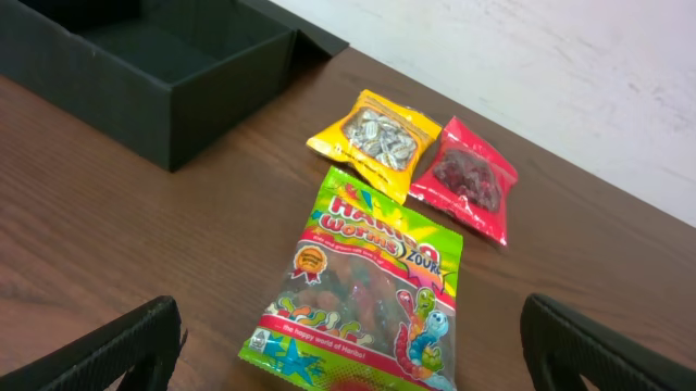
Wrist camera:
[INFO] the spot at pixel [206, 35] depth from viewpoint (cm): 39.8
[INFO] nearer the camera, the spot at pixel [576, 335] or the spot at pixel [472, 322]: spot at pixel [576, 335]
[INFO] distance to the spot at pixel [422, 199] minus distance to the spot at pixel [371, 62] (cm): -22.2
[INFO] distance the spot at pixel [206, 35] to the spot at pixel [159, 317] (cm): 39.2
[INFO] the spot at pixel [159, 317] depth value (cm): 8.6
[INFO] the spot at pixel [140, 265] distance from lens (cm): 22.4
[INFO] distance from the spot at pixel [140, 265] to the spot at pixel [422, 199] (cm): 24.7
